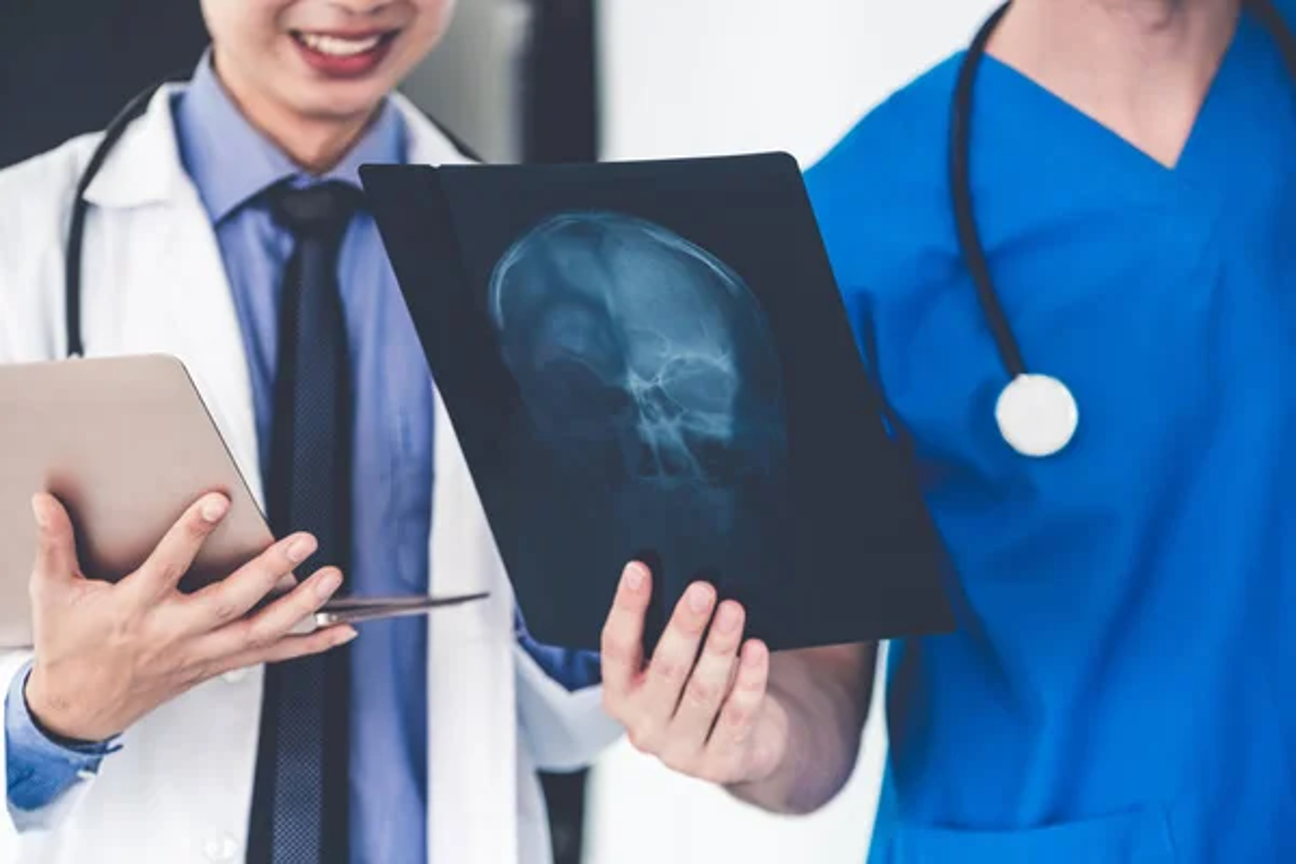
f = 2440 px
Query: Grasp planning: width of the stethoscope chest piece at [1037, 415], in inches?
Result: Something like 1.8 inches.
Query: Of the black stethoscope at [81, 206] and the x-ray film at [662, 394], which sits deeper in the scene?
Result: It would be the black stethoscope.
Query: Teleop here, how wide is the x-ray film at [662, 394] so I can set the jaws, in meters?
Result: Best guess: 0.267 meters.
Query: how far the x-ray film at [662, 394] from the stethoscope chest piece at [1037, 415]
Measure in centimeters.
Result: 21.1 centimeters or so.
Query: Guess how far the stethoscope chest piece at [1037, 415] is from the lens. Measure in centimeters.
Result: The camera is 130.3 centimeters from the stethoscope chest piece at [1037, 415].
